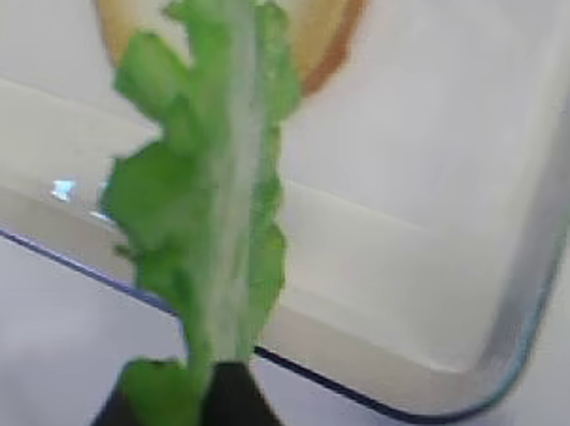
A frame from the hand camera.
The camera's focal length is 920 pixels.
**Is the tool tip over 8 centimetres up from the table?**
Yes.

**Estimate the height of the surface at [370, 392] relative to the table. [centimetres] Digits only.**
2.2

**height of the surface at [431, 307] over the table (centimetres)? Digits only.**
0.0

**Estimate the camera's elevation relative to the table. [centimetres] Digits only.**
26.8

